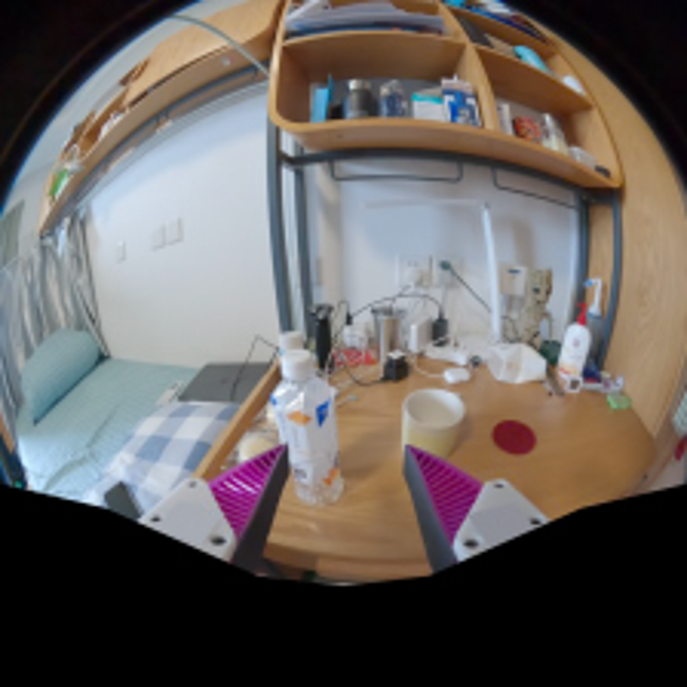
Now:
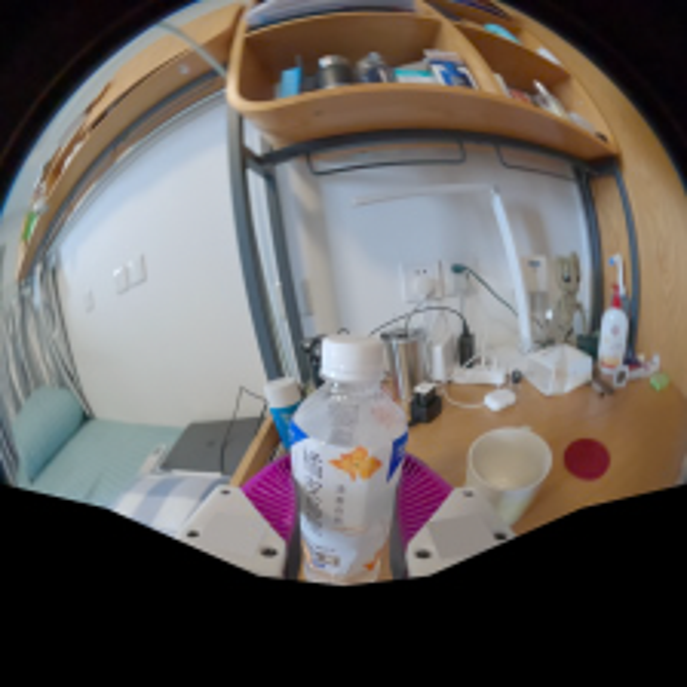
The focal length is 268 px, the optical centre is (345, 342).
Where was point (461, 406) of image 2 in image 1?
[425, 375]
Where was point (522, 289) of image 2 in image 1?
[496, 292]
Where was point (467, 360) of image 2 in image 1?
[437, 339]
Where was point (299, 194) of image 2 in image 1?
[321, 188]
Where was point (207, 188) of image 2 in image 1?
[244, 169]
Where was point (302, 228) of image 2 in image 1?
[321, 215]
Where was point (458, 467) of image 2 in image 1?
hidden
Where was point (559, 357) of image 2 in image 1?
[514, 352]
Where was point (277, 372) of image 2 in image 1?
[289, 326]
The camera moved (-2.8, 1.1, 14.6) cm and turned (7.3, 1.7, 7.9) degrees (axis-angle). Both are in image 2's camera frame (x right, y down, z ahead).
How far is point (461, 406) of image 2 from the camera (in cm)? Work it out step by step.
In image 1: (425, 375)
Lens distortion: too large to triangulate
Depth by eye ≈ 42.7 cm
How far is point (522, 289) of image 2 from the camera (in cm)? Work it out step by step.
In image 1: (496, 292)
Lens distortion: too large to triangulate
Depth by eye ≈ 46.4 cm
